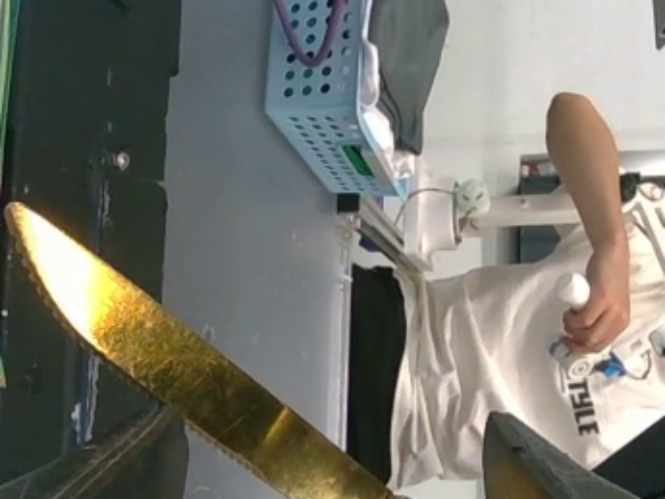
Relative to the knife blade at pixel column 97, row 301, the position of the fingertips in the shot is lower.
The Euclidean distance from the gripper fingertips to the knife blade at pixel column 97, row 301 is 6 centimetres.
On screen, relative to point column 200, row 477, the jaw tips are higher.
